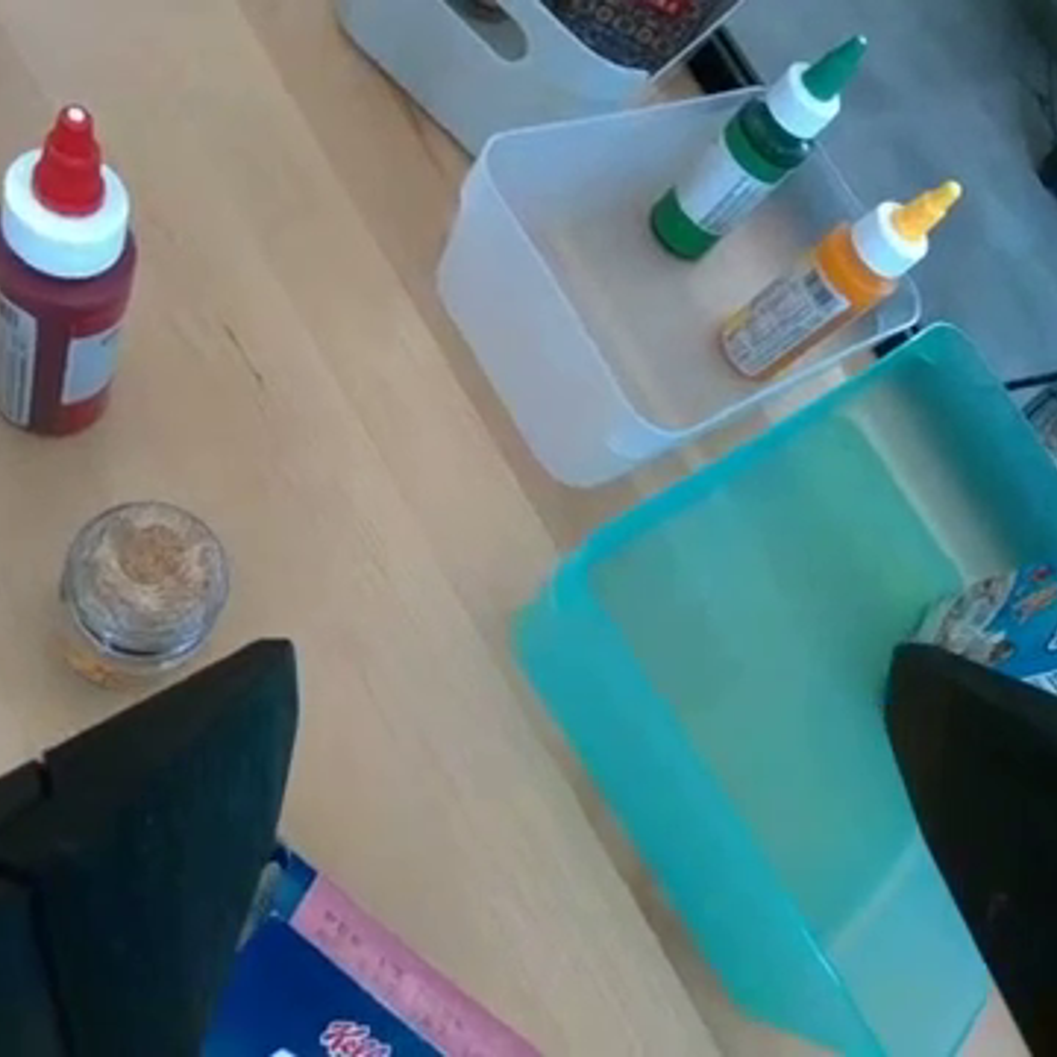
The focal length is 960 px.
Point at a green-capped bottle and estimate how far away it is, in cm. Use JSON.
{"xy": [753, 148], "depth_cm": 40.0}
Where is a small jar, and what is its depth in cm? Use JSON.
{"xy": [142, 588], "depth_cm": 23.2}
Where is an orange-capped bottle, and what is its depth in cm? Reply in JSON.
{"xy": [835, 289], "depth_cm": 39.1}
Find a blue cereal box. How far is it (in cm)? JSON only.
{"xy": [386, 993], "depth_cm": 15.8}
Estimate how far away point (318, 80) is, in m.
0.398
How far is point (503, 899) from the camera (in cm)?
30.5
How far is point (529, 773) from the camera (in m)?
0.325
